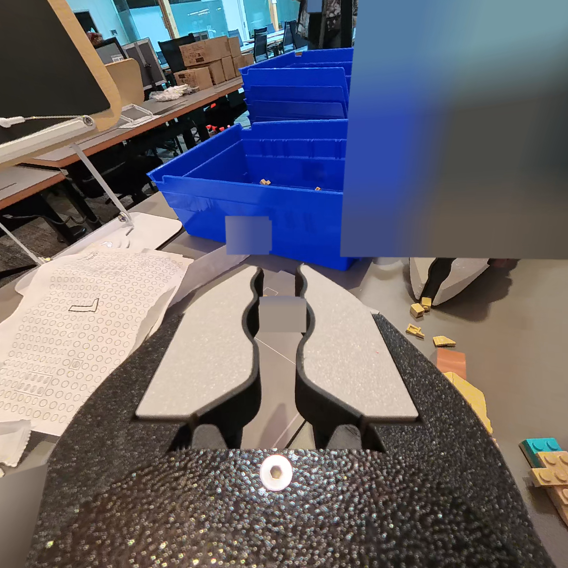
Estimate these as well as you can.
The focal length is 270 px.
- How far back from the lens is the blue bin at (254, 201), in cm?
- 29.5 centimetres
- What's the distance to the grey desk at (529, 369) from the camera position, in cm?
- 20.5 centimetres
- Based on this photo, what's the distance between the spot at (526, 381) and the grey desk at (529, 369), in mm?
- 12 millimetres
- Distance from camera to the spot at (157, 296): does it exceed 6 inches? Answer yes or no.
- Yes
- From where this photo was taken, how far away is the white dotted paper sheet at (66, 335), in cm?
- 26.4 centimetres
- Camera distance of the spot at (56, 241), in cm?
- 231.5 centimetres
